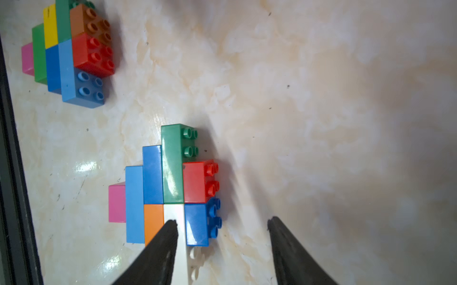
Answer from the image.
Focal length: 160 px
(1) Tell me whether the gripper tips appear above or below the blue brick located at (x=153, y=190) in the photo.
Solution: The gripper tips appear below the blue brick located at (x=153, y=190) in the photo.
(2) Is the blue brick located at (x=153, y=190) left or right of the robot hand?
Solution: Left, judging by the image.
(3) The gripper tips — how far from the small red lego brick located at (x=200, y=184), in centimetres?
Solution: About 4.5 centimetres straight-line.
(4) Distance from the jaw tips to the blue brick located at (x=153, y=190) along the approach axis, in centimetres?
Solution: Close to 4.5 centimetres.
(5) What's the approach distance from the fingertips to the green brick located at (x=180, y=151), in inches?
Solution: Still 2.2 inches.
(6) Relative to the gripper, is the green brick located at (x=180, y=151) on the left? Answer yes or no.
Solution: Yes.
